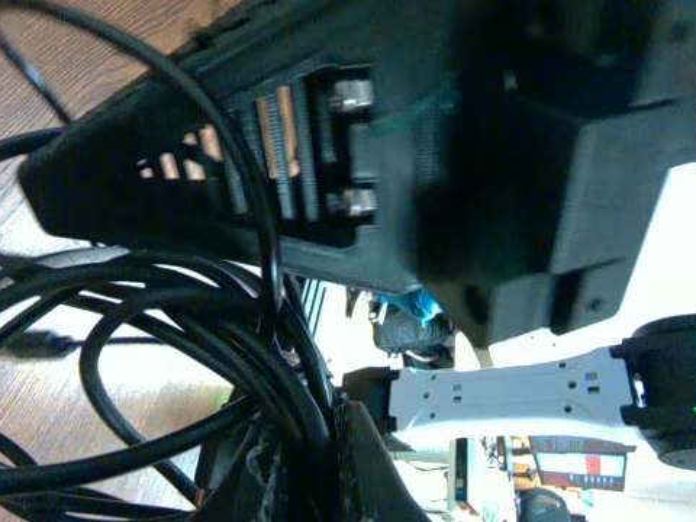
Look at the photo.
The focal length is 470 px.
| the spot at x=557, y=41 depth (from camera) (cm) | 7.4 |
| depth to the spot at x=266, y=316 (cm) | 9.4 |
| the spot at x=534, y=424/the spot at x=477, y=186 farther from lens | spot at x=534, y=424 |
